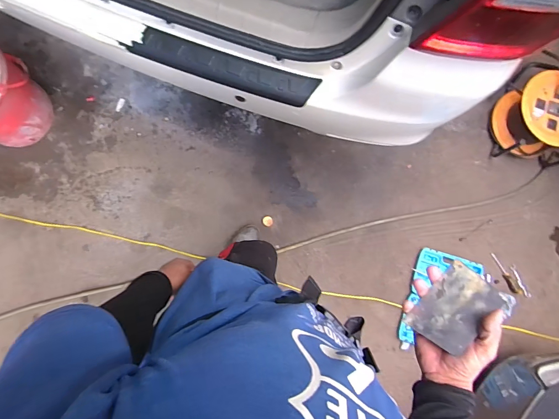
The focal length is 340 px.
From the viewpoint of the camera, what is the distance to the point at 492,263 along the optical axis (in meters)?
1.502

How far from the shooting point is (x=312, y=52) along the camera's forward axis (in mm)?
727

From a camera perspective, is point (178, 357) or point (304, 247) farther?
point (304, 247)

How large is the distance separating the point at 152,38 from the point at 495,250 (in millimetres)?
1556

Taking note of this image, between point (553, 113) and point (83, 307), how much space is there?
1.755m

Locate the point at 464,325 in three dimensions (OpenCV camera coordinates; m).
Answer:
(0.251, 0.159, 0.454)

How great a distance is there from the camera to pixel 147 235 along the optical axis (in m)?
1.363

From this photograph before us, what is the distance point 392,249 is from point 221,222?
73.9 centimetres

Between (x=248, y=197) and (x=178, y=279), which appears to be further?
(x=248, y=197)

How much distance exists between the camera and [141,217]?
1373mm

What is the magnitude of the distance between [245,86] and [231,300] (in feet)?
1.784

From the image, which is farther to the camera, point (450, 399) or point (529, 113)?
point (529, 113)

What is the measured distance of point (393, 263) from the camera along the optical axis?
145.5 centimetres

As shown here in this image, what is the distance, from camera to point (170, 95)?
1.431 meters

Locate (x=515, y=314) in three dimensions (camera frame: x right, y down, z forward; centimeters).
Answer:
(105.1, 47.4, 149.4)

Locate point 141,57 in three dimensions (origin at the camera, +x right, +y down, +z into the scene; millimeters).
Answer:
(-314, -341, 796)

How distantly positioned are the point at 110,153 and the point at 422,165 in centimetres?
130.1

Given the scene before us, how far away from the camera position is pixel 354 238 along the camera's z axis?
144.7 centimetres

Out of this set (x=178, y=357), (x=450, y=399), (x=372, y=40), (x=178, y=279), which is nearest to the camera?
(x=178, y=357)

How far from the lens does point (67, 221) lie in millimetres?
1342

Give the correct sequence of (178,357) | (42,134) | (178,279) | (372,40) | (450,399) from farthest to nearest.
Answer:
(42,134) > (372,40) > (178,279) > (450,399) > (178,357)

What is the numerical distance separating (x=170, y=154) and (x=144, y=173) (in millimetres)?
129

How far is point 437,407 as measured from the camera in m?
0.433
